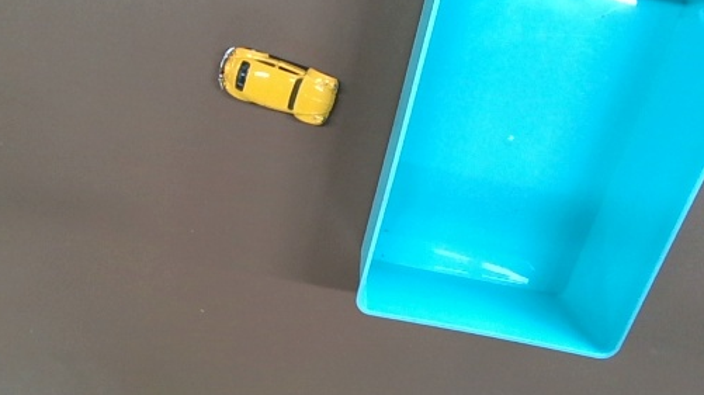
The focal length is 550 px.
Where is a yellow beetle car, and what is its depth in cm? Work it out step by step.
Pixel: (259, 78)
Edge pixels: (220, 64), (333, 104)
Apparent span = sqrt((333 - 220)**2 + (104 - 64)**2) = 120 px
Actual span ~ 11.1 cm
Distance from the camera = focal length * actual span / apparent span = 550 * 11.1 / 120 = 50.9 cm
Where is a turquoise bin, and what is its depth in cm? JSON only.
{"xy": [555, 138], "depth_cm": 51.5}
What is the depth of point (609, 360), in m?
0.602
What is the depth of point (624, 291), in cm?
45.5
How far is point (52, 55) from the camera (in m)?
0.524
